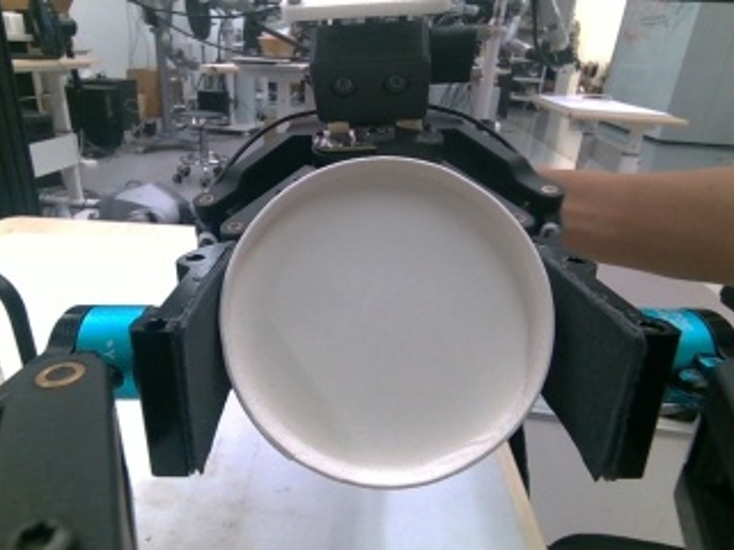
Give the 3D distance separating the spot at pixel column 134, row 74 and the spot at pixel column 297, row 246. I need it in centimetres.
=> 456.4 cm
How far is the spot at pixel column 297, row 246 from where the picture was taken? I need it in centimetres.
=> 8.0 cm
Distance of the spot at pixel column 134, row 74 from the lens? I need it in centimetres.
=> 390.7 cm
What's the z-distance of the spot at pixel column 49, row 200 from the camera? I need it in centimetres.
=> 250.6 cm
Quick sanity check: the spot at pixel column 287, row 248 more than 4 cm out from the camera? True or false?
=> True
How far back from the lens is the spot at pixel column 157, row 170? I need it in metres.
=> 3.328 m
